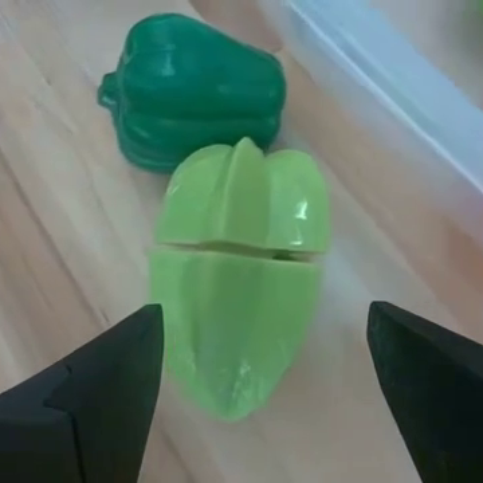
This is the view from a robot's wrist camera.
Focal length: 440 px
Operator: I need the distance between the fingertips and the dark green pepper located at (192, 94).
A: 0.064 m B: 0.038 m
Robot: A: 0.064 m
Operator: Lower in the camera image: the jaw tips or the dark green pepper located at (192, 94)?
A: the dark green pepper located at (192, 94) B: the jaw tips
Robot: B: the jaw tips
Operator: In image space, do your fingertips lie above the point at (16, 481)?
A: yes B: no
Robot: A: yes
